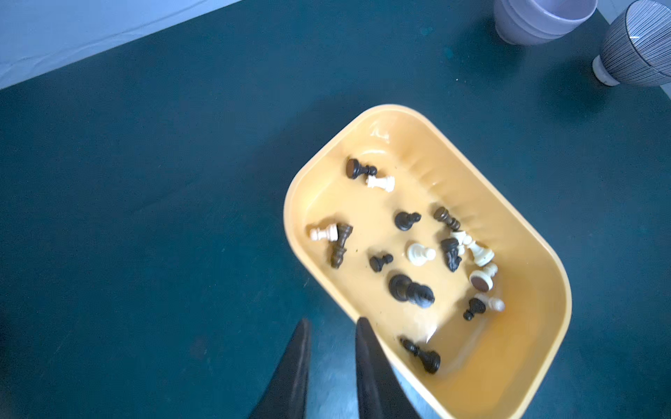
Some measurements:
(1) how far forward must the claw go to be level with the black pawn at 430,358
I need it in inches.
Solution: 3.0 inches
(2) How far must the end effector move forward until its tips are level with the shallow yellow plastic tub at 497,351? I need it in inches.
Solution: 2.9 inches
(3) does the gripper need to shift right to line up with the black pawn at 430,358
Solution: yep
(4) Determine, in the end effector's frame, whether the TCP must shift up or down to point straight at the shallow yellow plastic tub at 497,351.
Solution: down
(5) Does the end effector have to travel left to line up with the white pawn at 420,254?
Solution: nope
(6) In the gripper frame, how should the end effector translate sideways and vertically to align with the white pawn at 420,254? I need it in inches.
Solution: right 3.5 inches and down 2.4 inches
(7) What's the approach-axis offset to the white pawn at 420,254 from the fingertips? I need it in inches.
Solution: 5.0 inches
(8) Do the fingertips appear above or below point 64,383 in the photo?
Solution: above
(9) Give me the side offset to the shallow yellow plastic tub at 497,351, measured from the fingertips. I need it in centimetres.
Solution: right 15.2 centimetres
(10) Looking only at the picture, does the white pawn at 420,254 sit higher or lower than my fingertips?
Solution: higher
